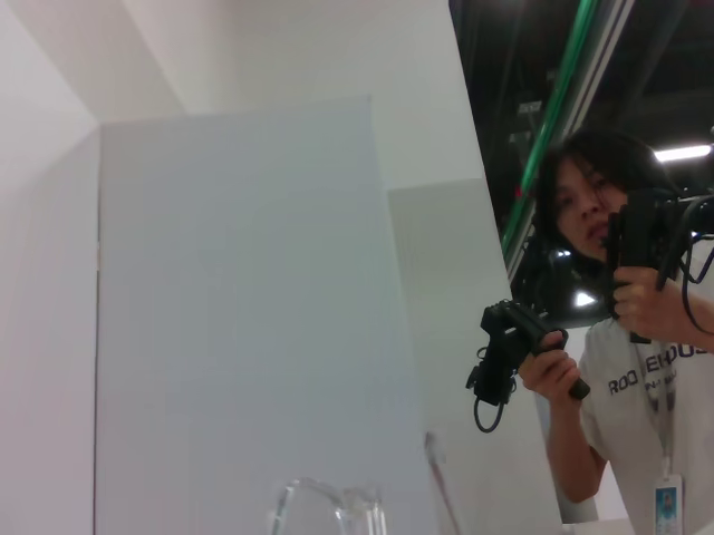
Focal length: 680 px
1. In this picture, how far from the camera is point x=299, y=279, in centimetres?
87.9 centimetres
2. How far is point x=480, y=104 located from the white partition seen at x=235, y=313, in centimetres?
522.2 centimetres
3. From where this photo was taken, how far away is point x=447, y=223, in centimetres?
207.4 centimetres
4. From the curved lens seen at x=329, y=507, how far is point x=375, y=480, in centimetres?
6.0 centimetres
5. Which has more distance from the camera: point x=480, y=104 or the curved lens seen at x=329, y=507?
point x=480, y=104
6. Depth estimate for the white partition seen at x=235, y=313, please. Report lengths in centimetres.
86.2 centimetres
